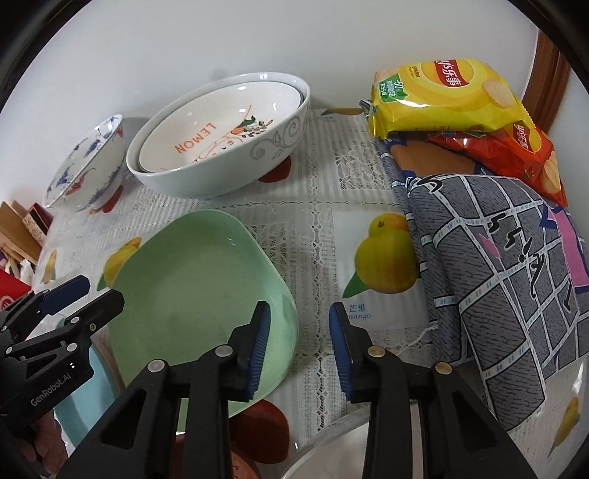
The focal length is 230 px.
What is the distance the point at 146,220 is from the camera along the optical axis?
8.09 inches

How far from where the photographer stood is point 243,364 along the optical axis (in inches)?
2.75

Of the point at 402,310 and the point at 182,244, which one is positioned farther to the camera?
the point at 182,244

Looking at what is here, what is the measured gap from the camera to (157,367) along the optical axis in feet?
0.204

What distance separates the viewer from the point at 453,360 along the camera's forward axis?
0.104 m

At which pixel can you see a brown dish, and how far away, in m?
[254, 438], 0.111 m

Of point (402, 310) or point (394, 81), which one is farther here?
point (394, 81)

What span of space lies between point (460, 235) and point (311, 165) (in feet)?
0.505

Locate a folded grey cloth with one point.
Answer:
[496, 265]

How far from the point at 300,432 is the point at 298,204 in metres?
0.174

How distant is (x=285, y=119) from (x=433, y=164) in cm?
15.5

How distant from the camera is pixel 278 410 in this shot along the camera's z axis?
12.0 cm

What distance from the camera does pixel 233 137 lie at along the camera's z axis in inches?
9.11

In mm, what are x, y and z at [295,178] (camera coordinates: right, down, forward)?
(-3, -69, 207)

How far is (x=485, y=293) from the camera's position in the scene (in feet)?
0.292

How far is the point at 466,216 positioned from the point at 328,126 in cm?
19.4

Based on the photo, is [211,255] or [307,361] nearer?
[307,361]

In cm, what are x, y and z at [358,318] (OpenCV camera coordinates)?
(3.9, 4.4, 14.3)

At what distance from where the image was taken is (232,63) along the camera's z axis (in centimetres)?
21.4
